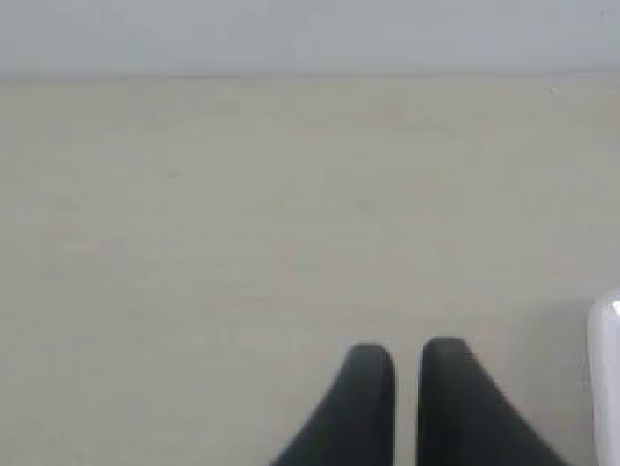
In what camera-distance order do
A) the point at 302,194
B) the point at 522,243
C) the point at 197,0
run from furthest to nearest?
the point at 197,0, the point at 302,194, the point at 522,243

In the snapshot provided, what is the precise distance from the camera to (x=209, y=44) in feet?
2.295

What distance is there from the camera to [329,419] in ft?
0.306

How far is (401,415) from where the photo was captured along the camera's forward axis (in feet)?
0.365

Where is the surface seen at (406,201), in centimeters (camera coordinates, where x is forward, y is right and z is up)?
(52.4, 5.9, 1.9)

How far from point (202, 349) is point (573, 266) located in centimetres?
19.5

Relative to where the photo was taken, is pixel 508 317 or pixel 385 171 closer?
pixel 508 317

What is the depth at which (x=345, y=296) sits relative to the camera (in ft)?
1.475

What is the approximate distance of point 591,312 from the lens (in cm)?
40.9

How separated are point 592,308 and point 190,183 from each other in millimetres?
277

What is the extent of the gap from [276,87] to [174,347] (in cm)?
31.2

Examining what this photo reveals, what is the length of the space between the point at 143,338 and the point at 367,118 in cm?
26.2

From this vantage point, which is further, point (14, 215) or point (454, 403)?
point (14, 215)

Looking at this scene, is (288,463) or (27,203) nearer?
(288,463)

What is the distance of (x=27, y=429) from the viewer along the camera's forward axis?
0.396 m

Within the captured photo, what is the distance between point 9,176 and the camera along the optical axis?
60.4 cm

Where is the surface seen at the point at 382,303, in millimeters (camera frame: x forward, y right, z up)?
(442, 37, -36)

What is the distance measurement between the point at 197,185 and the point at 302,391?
0.213 meters

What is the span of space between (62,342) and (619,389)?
26.8 cm

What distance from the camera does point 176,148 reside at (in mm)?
615

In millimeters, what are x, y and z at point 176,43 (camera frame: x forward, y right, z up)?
(703, -105, 151)

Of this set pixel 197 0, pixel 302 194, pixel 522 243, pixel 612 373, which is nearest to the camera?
pixel 612 373

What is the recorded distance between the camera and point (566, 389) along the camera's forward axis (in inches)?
14.69
